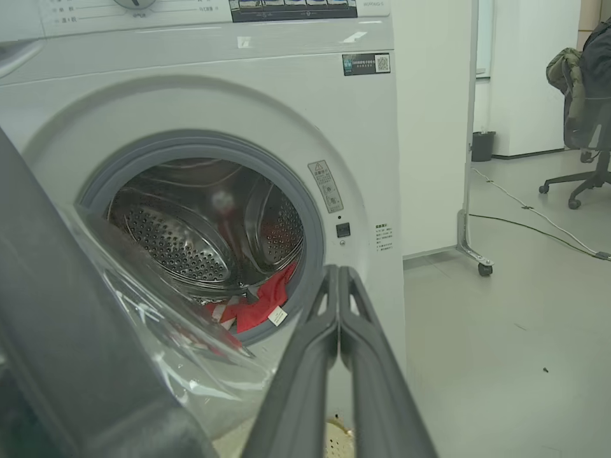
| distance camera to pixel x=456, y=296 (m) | 1.0 |
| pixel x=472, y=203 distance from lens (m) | 1.9 |
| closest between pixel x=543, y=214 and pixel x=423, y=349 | pixel x=423, y=349 |
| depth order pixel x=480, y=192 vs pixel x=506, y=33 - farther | pixel x=506, y=33 |
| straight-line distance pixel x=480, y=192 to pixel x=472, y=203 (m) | 0.3 |
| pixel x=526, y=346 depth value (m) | 0.8 |
